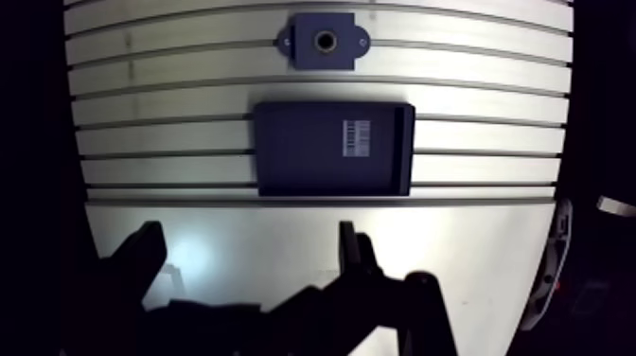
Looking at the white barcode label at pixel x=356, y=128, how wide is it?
1.5 in

